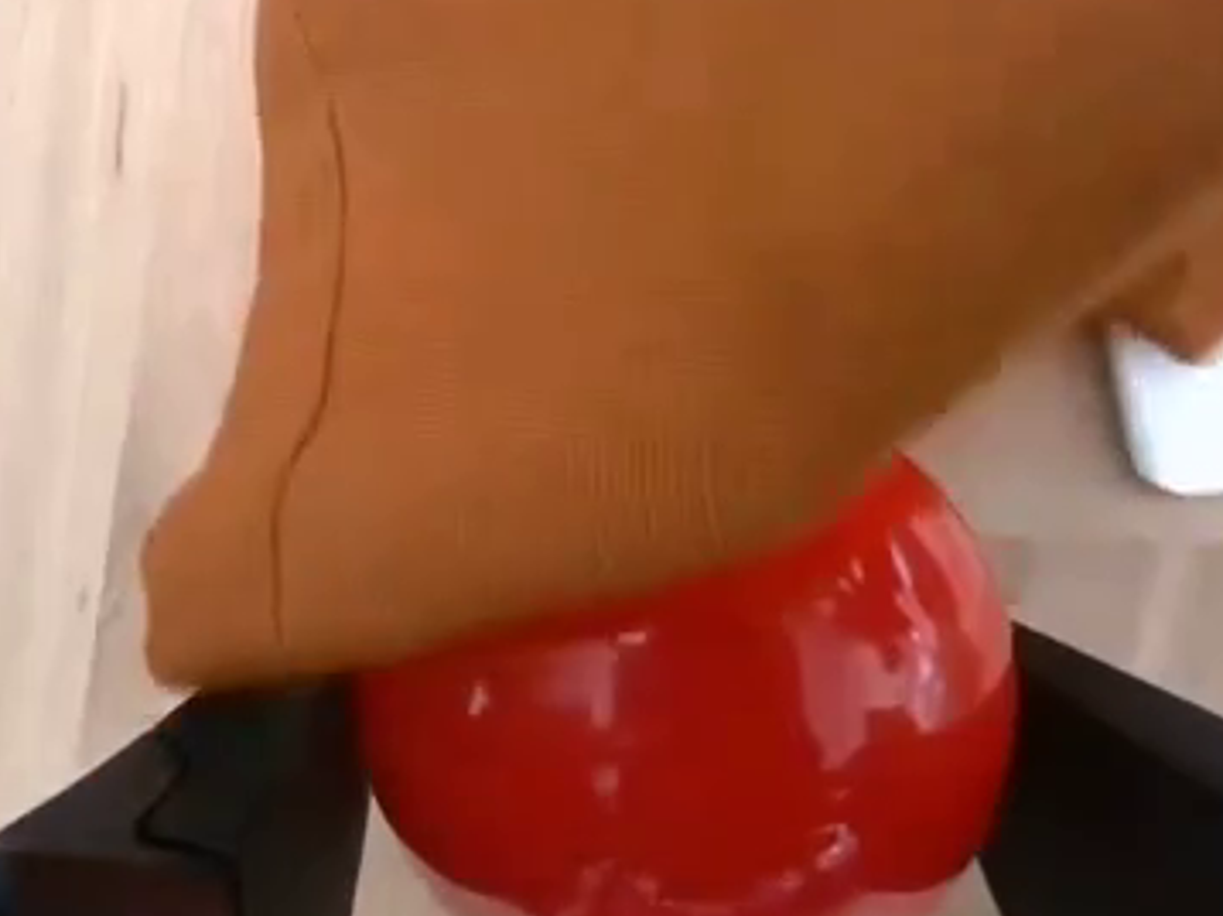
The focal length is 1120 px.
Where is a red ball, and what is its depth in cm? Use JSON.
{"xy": [688, 767], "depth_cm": 7.3}
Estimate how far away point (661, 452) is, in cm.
7.0
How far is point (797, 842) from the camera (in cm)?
7.2
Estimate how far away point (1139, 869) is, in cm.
7.9
